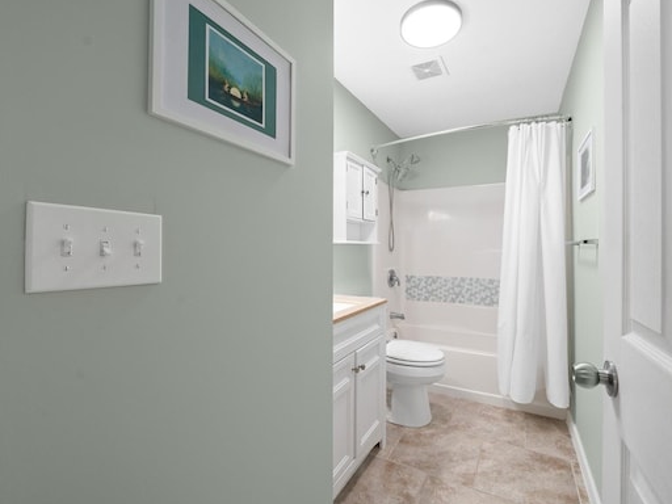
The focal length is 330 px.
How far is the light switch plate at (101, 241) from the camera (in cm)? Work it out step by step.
Opposite edges: (25, 247), (162, 247)
Actual span ~ 20.9 cm
Apparent span = 162 - 25 = 137 px
Distance from the camera = focal length * actual span / apparent span = 330 * 20.9 / 137 = 50.3 cm
